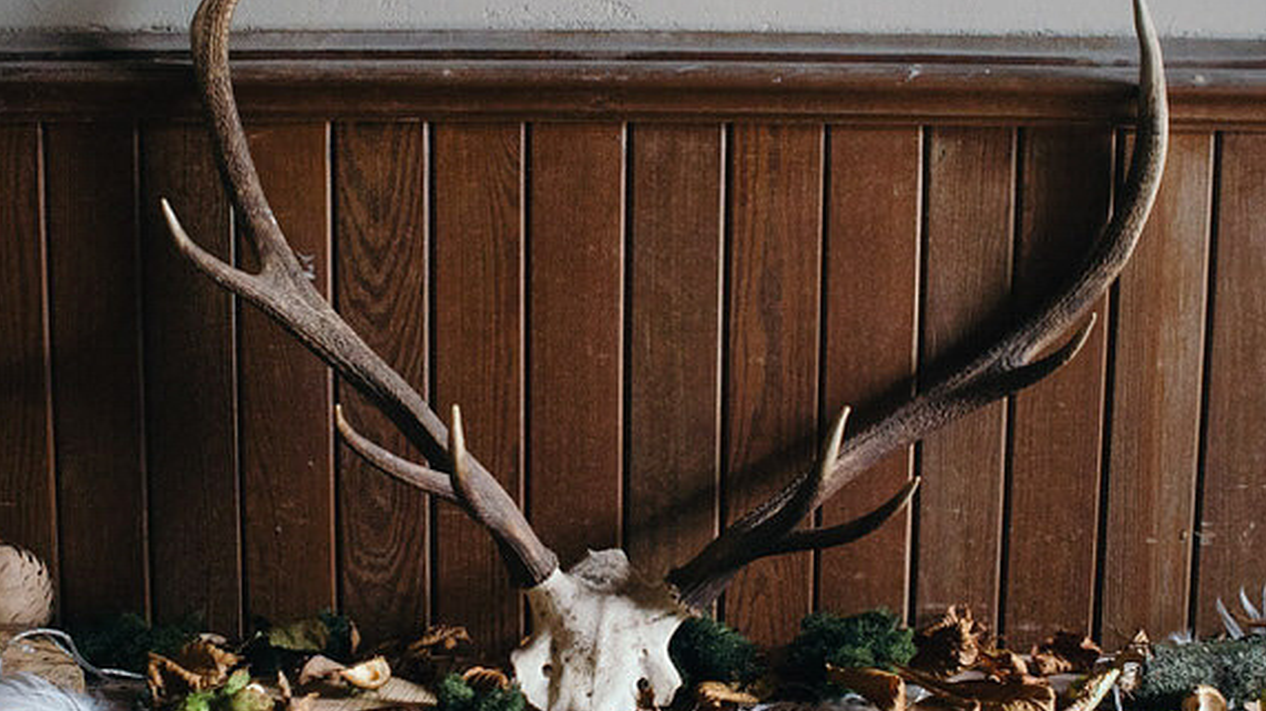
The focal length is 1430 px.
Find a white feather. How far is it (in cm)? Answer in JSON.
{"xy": [38, 705], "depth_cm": 101.9}
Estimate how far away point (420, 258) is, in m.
1.155
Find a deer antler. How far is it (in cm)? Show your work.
Location: (608, 590)
Edge pixels: (174, 235), (1052, 368)
Size in pixels = √((1052 − 174)² + (368 − 235)²) = 888 px
Actual size ≈ 66.2 cm
Distance from the camera = focal length × actual size ÷ size in pixels = 1430 × 66.2 ÷ 888 = 106.6 cm
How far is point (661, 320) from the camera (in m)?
1.161
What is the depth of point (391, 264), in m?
1.155
